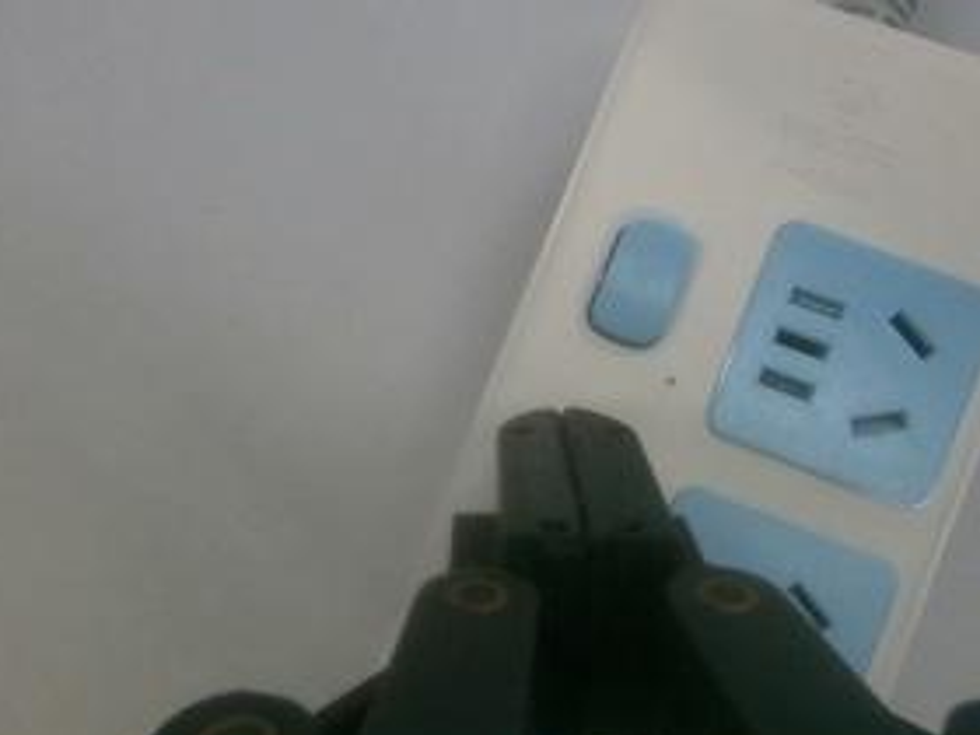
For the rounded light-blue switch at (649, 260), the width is 1.2 centimeters.
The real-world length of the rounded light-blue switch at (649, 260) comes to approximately 1.9 centimeters.
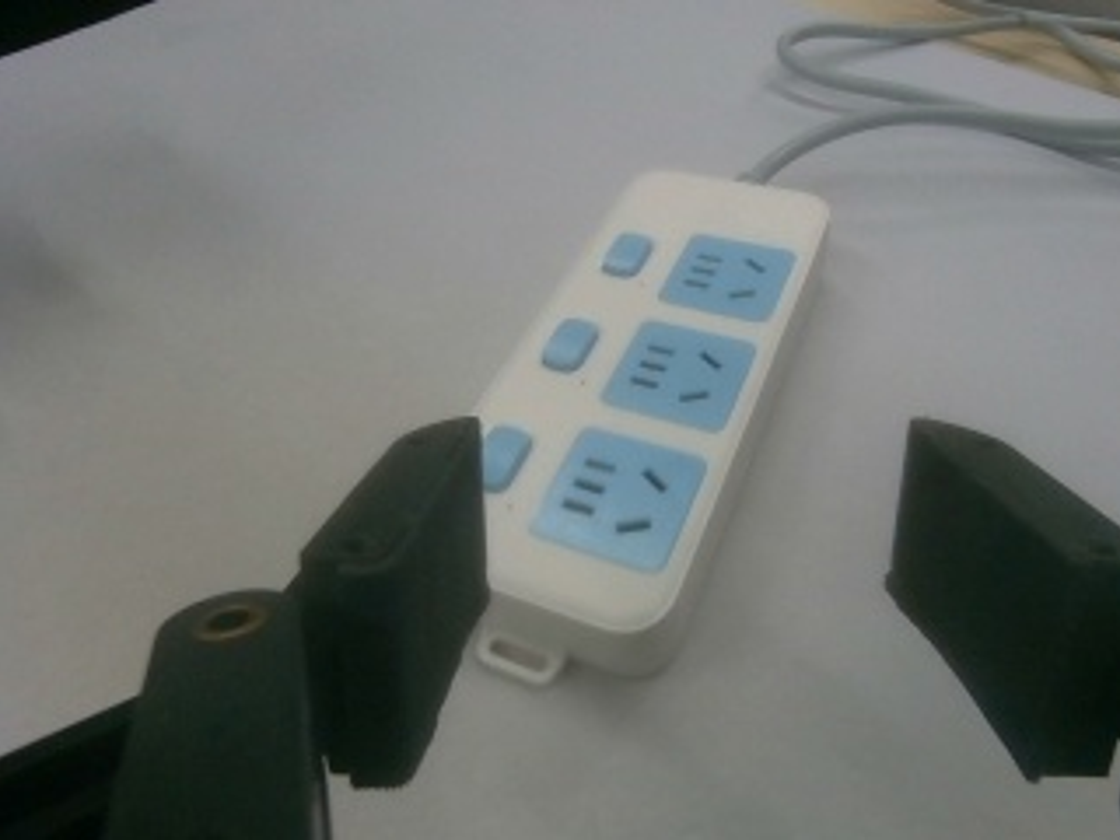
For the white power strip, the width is 7.2 centimeters.
